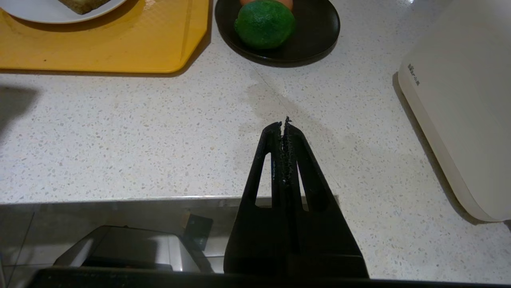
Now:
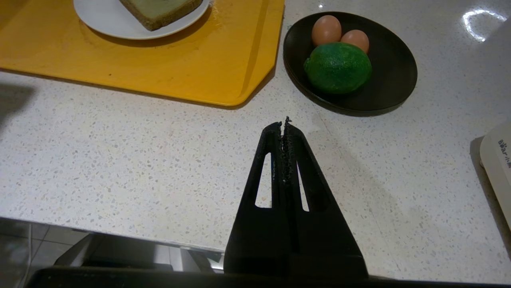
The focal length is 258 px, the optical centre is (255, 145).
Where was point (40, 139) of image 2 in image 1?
out of view
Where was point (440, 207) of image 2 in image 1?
[371, 131]
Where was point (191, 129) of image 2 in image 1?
[135, 99]
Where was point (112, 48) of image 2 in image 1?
[44, 35]
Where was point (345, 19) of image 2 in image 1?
out of view
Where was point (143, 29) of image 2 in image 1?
[73, 13]
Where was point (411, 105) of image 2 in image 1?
[338, 51]
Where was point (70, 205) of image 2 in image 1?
[21, 183]
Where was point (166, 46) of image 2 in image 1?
[101, 28]
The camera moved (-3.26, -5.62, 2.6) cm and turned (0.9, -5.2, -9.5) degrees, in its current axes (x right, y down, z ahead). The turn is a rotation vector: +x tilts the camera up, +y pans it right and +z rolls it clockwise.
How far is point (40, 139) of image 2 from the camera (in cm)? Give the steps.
In image 1: out of view, so can't triangulate
Estimated depth ≈ 29.5 cm
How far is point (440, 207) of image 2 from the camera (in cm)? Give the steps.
In image 1: (371, 131)
Lens distortion: small
With the camera's turn undone = (371, 131) rotated by (-0.9, 5.2, 9.5) degrees = (401, 157)
Parallax in y = 157 − 207 = -50 px
Pixels from centre = 157 − 145 = 12 px
Depth = (focal length × move down − pixels from centre × move ahead) ÷ parallax = (258 × (-5.62) − 12 × 2.6) ÷ (-50) = (-1449.96 − 31.2) ÷ (-50) = -1481.16 ÷ (-50) = 29.6 cm
